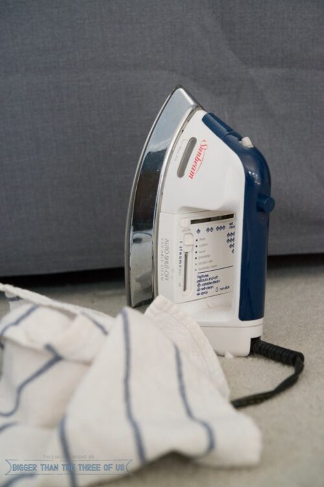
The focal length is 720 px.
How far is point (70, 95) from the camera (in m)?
0.96
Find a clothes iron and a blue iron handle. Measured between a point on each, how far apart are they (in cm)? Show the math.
Clothes iron: pixel (201, 224), depth ≈ 76.0 cm
Blue iron handle: pixel (249, 220), depth ≈ 73.0 cm
Gap across the image ≈ 4.8 cm
Depth gap = 76.0 − 73.0 = 3.0 cm
Distance = √(gap across the image² + depth gap²) = √(4.8² + 3.0²) = 5.7 cm
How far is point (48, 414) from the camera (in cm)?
58.4
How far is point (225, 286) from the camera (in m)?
0.79
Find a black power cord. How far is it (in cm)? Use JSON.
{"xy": [277, 357], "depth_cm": 73.1}
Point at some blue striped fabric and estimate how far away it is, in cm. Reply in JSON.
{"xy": [128, 395], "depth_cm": 56.2}
